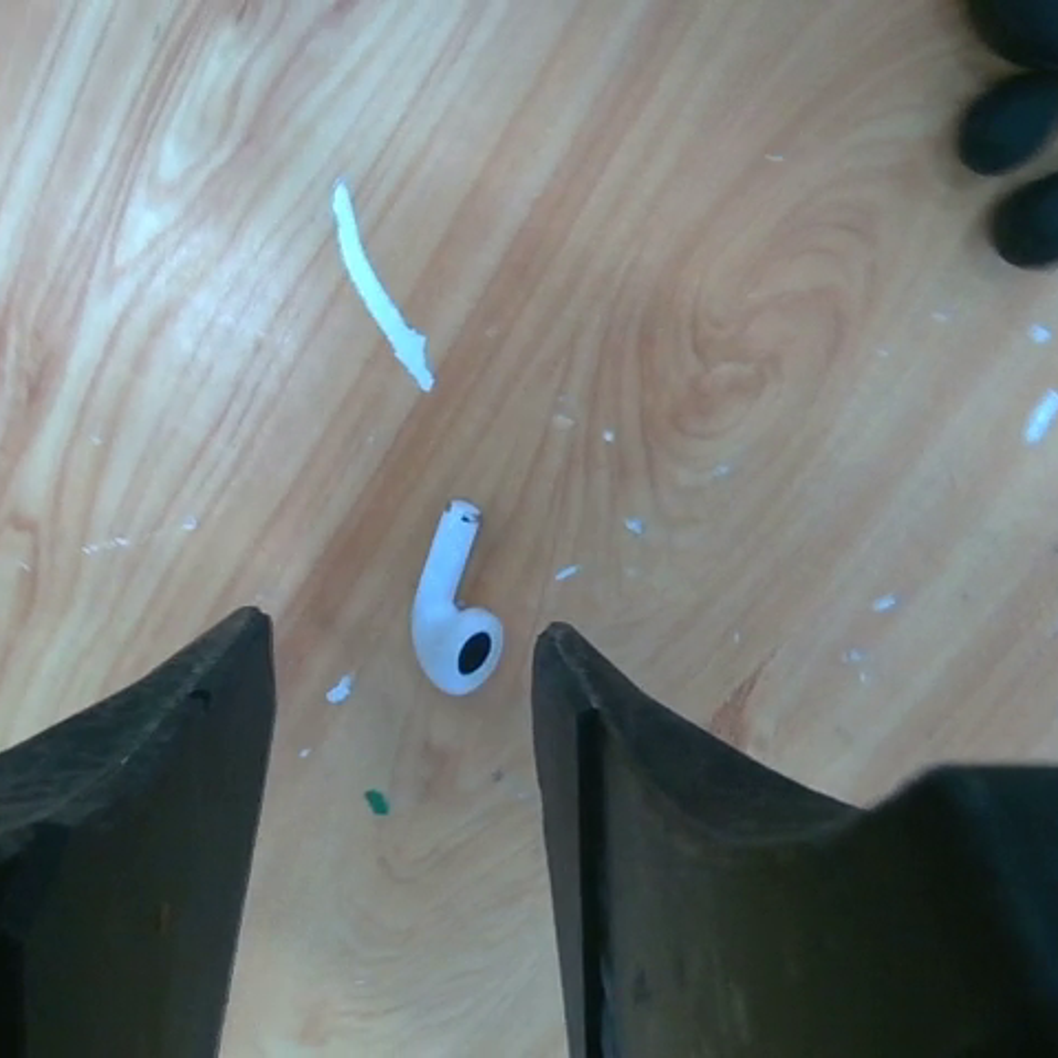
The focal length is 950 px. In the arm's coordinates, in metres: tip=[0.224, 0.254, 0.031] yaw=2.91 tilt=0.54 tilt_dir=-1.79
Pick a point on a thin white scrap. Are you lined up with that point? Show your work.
Thin white scrap: at (404, 340)
Going straight down, the gripper lands at: (405, 594)
Error right in the picture ≈ 0.001 m
Error up in the picture ≈ 0.043 m
Picture right, in the arm's axes = (cos(yaw), sin(yaw)) = (cos(2.91), sin(2.91)) = (-0.973, 0.230)
Picture up, in the arm's axes = (-sin(yaw), cos(yaw)) = (-0.230, -0.973)
Move = error right · picture right + error up · picture up = 0.001 · (-0.973, 0.230) + 0.043 · (-0.230, -0.973) = (-0.011, -0.042) m
Goal = tip + move = (0.224, 0.254) + (-0.011, -0.042) = (0.213, 0.212) m
Length of the move = √((-0.011)² + (-0.042)²) = 0.043 m
Lined up (within 0.02 m)? 0.043 ≥ 0.02, so no
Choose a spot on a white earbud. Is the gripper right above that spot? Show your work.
White earbud: at (457, 633)
Going straight down, the gripper lands at: (405, 594)
Error right in the picture ≈ 0.009 m
Error up in the picture ≈ -0.007 m
Picture right, in the arm's axes = (cos(yaw), sin(yaw)) = (cos(2.91), sin(2.91)) = (-0.973, 0.230)
Picture up, in the arm's axes = (-sin(yaw), cos(yaw)) = (-0.230, -0.973)
Move = error right · picture right + error up · picture up = 0.009 · (-0.973, 0.230) + (-0.007) · (-0.230, -0.973) = (-0.007, 0.009) m
Goal = tip + move = (0.224, 0.254) + (-0.007, 0.009) = (0.217, 0.263) m
Length of the move = √((-0.007)² + 0.009²) = 0.011 m
Lined up (within 0.02 m)? 0.011 < 0.02, so yes
